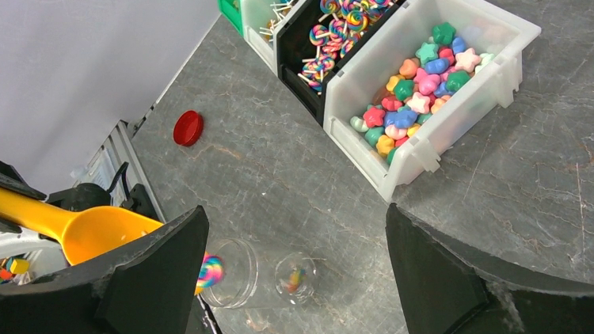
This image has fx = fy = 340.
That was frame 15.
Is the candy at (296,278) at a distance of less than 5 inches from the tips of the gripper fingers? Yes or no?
No.
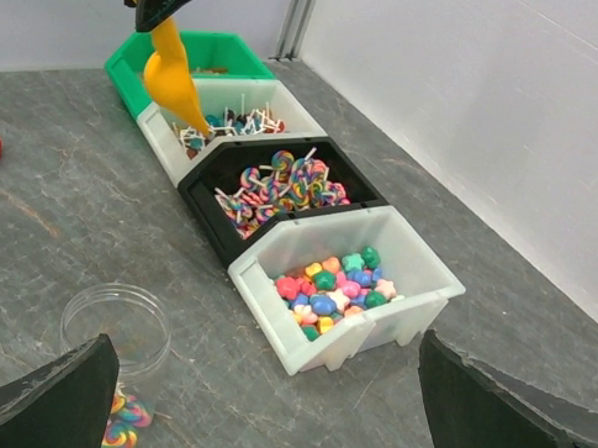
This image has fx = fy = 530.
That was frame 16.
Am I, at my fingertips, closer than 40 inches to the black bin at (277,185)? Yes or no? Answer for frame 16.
Yes.
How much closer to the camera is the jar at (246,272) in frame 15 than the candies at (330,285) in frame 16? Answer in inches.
9 inches.
